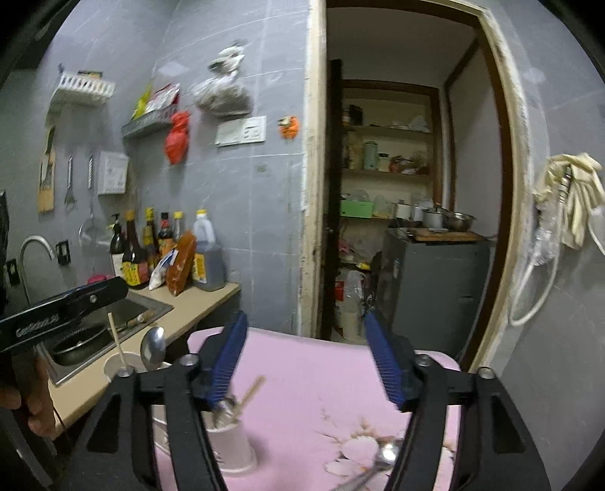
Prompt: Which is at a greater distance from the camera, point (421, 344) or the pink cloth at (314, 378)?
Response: point (421, 344)

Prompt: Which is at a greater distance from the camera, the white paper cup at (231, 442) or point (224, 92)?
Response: point (224, 92)

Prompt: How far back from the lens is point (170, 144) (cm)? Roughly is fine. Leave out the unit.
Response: 63

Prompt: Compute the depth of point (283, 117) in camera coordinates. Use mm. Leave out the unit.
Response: 610

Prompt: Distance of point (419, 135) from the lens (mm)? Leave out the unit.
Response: 1601

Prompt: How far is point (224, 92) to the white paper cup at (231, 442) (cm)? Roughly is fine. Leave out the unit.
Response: 78

